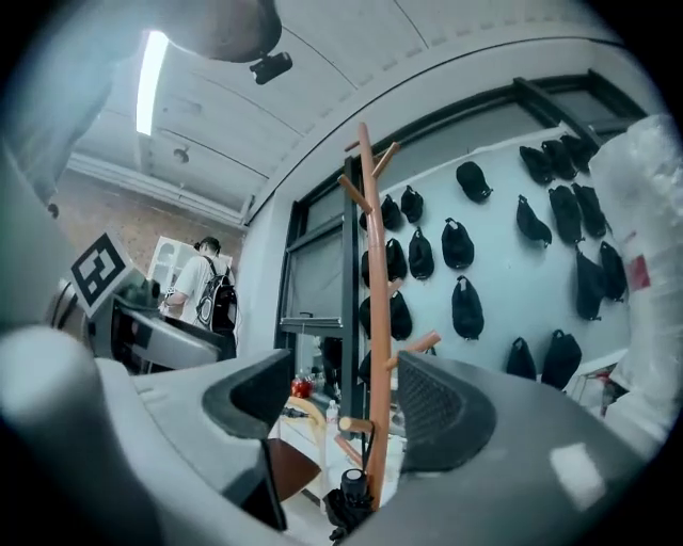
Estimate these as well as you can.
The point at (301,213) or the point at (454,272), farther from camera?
point at (301,213)

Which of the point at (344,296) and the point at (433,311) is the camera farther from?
point at (344,296)

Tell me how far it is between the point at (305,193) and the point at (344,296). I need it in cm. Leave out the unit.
151

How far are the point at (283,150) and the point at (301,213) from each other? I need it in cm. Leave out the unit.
81

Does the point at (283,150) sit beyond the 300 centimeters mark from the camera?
Nope

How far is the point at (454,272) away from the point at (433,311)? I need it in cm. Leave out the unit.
22

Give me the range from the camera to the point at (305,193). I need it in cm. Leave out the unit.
187

